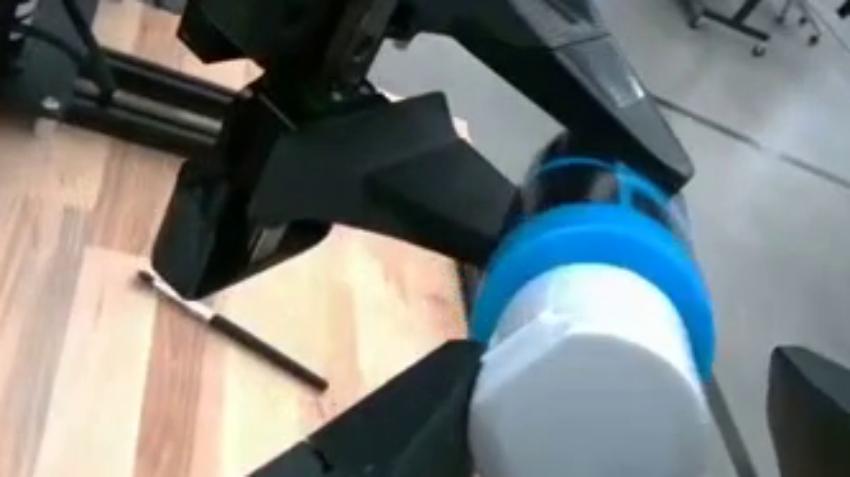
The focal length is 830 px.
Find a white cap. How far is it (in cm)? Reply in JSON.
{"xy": [590, 432], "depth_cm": 9.2}
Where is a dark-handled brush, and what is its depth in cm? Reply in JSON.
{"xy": [312, 378], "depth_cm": 52.4}
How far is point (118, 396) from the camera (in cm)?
44.8
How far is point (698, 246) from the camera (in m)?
2.987
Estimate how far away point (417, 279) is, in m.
0.651
